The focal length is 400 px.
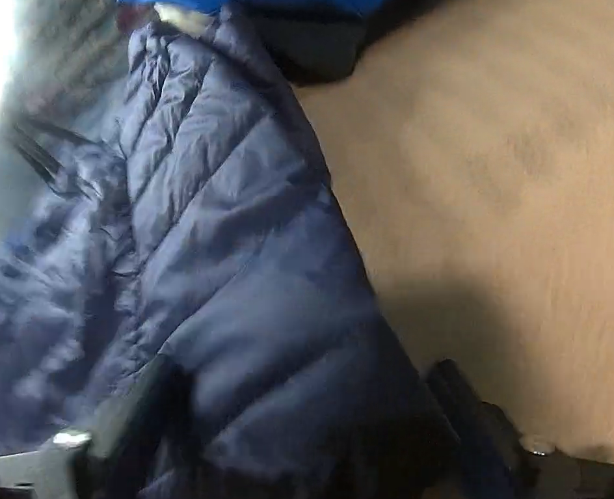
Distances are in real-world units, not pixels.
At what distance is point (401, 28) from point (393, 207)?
0.129 metres

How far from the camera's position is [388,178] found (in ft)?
0.529

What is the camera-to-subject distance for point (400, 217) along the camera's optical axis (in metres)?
0.150

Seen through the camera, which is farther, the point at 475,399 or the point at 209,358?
the point at 209,358

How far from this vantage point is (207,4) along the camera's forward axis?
0.224 metres

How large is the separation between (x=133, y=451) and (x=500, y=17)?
0.785 feet

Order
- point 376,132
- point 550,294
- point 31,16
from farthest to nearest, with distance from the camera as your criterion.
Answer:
point 31,16 > point 376,132 > point 550,294

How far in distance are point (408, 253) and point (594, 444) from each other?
0.091 metres

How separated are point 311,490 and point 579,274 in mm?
98

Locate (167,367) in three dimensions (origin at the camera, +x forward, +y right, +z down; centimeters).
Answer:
(11.4, -4.2, 3.6)

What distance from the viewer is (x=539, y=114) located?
0.132 meters

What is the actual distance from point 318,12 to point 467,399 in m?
0.231

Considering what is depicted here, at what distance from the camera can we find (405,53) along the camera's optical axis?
0.193m

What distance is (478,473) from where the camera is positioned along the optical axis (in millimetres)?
74

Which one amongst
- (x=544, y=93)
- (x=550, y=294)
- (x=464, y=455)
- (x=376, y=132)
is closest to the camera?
(x=464, y=455)

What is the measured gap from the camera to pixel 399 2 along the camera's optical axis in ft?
0.700

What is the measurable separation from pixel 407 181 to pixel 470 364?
7.6 cm

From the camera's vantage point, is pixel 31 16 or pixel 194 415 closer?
pixel 194 415

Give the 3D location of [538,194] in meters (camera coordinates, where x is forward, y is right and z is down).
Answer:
(0.120, 0.080, -0.018)

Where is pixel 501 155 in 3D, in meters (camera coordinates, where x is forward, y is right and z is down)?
(0.136, 0.073, -0.035)

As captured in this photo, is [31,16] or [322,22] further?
[31,16]

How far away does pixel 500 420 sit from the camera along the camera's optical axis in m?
0.079

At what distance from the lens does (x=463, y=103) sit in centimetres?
15.6
